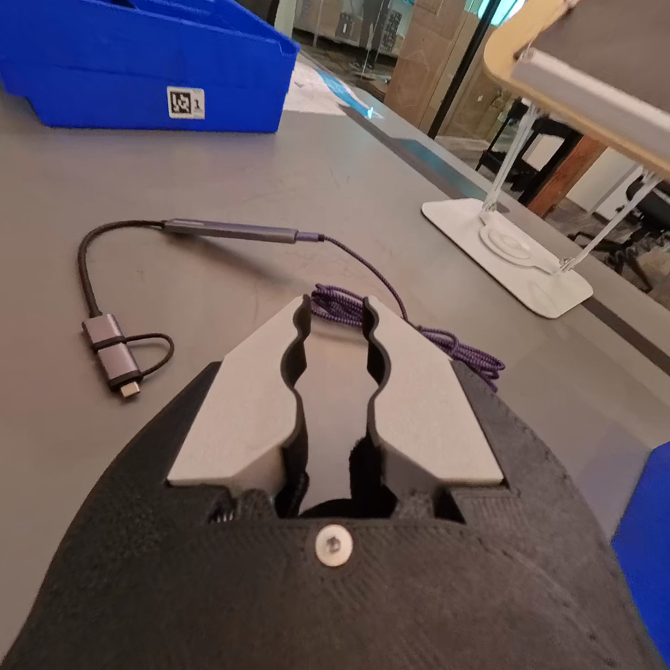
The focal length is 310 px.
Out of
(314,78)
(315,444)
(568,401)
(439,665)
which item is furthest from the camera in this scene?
(314,78)

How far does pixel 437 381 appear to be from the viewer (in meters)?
0.09

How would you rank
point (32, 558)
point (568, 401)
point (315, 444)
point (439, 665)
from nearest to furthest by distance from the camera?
point (439, 665) < point (32, 558) < point (315, 444) < point (568, 401)

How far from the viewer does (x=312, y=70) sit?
2.222ft

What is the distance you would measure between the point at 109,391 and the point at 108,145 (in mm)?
281

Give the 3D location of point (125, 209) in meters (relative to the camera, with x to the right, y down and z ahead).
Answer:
(-0.176, -0.106, 0.264)

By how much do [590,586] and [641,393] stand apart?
1.248ft

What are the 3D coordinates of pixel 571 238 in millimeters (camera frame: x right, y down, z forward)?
(1920, -790, 2512)

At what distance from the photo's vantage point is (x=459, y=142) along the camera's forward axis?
345.4 centimetres

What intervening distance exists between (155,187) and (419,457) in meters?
0.34

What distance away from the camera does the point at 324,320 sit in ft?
0.83

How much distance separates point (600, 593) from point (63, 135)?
1.500 ft

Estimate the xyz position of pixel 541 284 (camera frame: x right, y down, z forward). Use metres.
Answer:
(0.261, -0.064, 0.392)

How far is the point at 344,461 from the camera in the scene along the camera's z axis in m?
0.19

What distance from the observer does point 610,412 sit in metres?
0.28

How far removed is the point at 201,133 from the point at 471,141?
4.24 meters

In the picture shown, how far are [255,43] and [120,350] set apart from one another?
14.63 inches

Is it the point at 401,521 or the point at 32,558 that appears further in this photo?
the point at 32,558

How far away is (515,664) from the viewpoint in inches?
1.55

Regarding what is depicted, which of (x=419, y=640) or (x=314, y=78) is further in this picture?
(x=314, y=78)

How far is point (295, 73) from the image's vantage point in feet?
2.14

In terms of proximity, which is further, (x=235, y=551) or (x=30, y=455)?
(x=30, y=455)

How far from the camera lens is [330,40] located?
14.622 feet
